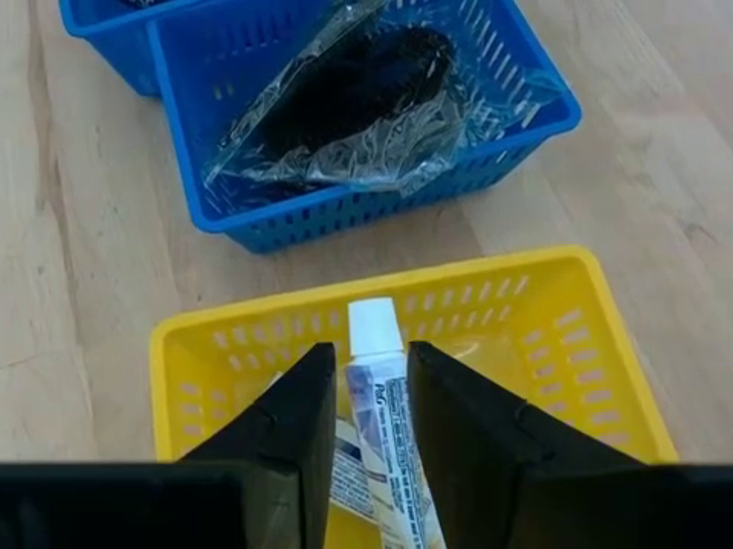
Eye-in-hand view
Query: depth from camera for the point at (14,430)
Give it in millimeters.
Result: 194 mm
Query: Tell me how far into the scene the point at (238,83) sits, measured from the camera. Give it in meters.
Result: 0.245 m
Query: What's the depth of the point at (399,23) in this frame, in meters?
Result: 0.215 m
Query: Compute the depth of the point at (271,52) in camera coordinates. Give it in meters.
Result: 0.238 m
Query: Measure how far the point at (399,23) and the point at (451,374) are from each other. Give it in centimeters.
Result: 18.0 cm
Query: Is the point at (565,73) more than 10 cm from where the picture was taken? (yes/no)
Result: yes
